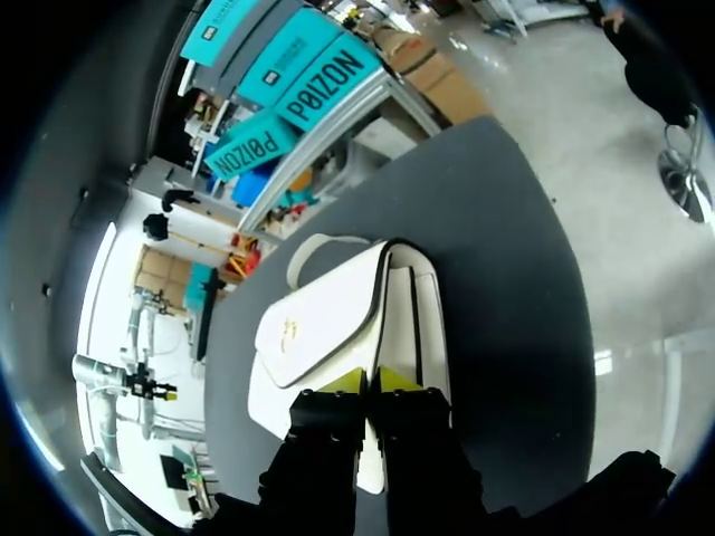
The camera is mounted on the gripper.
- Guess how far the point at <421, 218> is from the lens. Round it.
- 20cm
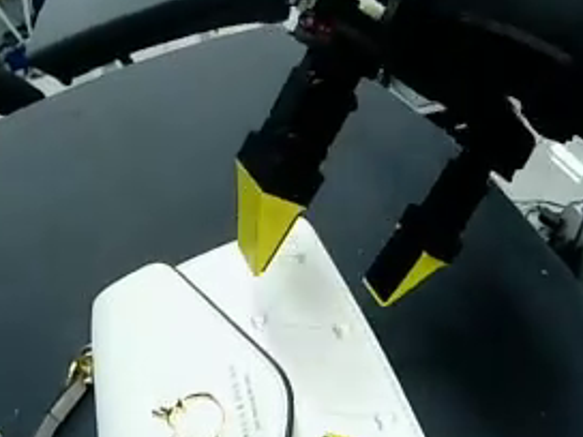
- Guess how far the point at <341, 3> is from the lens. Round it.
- 14cm
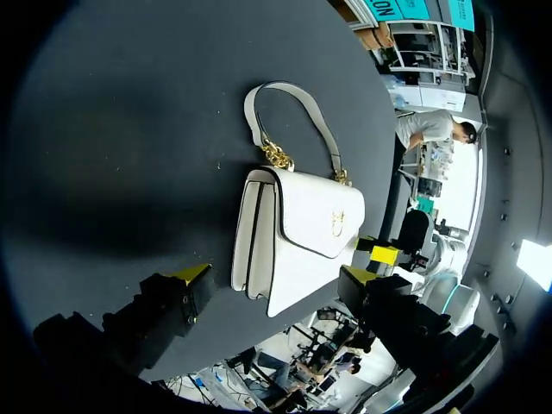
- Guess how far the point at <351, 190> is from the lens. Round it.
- 24cm
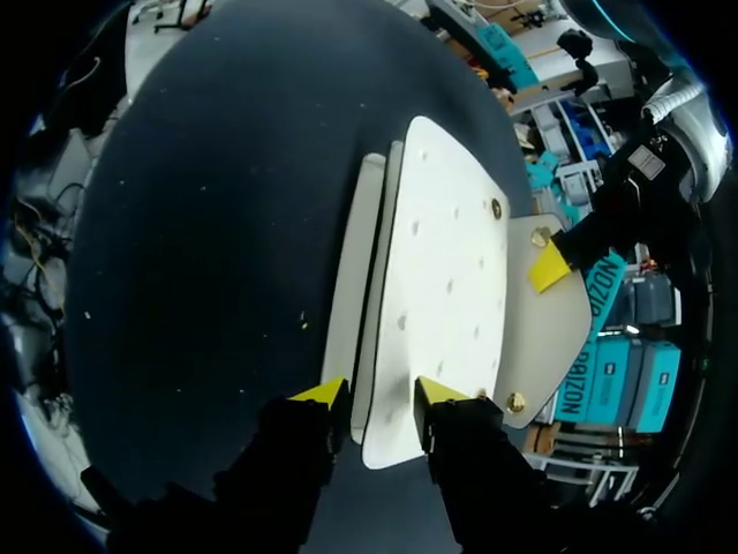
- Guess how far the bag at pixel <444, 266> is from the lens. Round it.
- 14cm
